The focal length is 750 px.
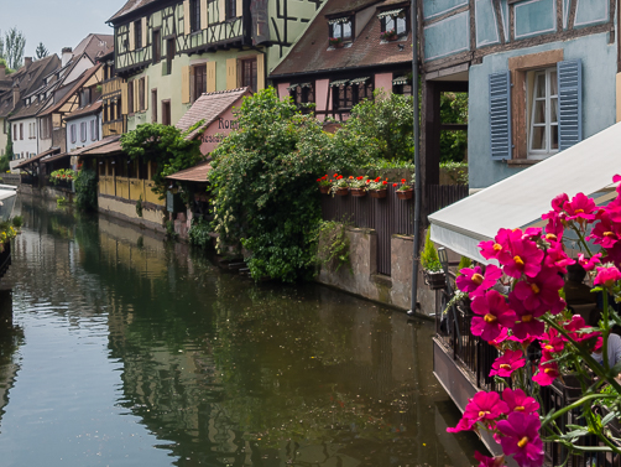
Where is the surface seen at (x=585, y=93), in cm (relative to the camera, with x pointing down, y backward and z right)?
(-174, -905, 343)

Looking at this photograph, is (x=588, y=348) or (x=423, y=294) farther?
(x=423, y=294)

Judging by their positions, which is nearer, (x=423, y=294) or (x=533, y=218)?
(x=533, y=218)

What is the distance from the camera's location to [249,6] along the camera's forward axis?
87.6ft

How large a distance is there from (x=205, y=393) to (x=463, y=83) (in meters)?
6.92

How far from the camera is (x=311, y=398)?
9.04 meters

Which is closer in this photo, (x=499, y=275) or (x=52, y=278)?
(x=499, y=275)

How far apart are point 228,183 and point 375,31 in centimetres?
820

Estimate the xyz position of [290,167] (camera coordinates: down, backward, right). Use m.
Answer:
(-1.45, -16.59, -0.44)

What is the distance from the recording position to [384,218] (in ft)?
46.5

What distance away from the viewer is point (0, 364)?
1141 centimetres

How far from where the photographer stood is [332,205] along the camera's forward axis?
16.2m

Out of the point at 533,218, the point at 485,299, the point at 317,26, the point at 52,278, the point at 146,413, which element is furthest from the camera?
the point at 317,26

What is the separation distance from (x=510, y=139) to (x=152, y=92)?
27296 millimetres

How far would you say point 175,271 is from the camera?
65.1ft

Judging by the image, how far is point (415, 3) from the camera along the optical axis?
40.1 ft

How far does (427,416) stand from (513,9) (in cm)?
573

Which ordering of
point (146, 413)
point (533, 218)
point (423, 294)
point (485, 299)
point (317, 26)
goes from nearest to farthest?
1. point (485, 299)
2. point (533, 218)
3. point (146, 413)
4. point (423, 294)
5. point (317, 26)

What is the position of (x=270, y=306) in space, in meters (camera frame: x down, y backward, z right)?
(1.39, -14.70, -0.76)

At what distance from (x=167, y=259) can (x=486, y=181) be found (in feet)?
43.4

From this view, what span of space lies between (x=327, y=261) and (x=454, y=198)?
13.2ft

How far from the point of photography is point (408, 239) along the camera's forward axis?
13204 millimetres

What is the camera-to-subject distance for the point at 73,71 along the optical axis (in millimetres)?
58699
